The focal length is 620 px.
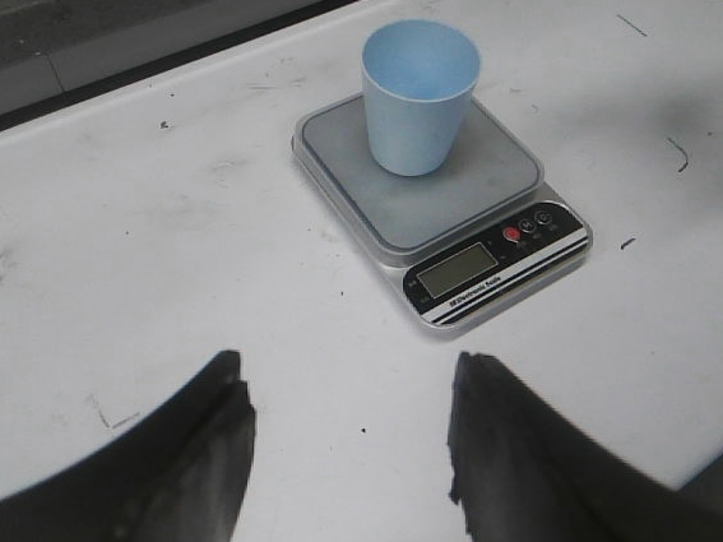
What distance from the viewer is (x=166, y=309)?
1.378ft

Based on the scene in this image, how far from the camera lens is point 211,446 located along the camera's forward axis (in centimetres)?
9.3

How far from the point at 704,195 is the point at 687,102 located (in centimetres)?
10.6

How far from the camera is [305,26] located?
586 millimetres

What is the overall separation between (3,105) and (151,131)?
11.4 centimetres

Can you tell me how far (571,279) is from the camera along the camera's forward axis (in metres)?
0.442

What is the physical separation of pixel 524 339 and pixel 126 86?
0.387 metres

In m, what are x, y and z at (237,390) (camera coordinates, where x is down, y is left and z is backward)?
(0.021, 0.021, -0.109)

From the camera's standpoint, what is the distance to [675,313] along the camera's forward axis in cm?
43.1

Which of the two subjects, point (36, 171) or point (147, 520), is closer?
point (147, 520)

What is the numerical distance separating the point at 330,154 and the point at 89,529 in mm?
400

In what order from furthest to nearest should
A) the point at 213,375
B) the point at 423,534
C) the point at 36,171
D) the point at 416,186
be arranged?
the point at 36,171 → the point at 416,186 → the point at 423,534 → the point at 213,375

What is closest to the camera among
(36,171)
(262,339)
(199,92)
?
(262,339)

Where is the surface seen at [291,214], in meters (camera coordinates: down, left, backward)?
(-0.042, 0.052, -0.466)

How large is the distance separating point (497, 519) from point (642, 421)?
0.331 m

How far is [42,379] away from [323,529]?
0.642ft

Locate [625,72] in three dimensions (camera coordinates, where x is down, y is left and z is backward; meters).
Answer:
(-0.180, -0.238, -0.565)

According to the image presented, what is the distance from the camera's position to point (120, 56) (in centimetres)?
51.8

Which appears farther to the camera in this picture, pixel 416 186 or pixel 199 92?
pixel 199 92

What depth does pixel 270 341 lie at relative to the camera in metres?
0.410

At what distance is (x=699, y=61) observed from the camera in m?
0.576

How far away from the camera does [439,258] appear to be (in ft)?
1.383

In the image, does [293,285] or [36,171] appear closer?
[293,285]
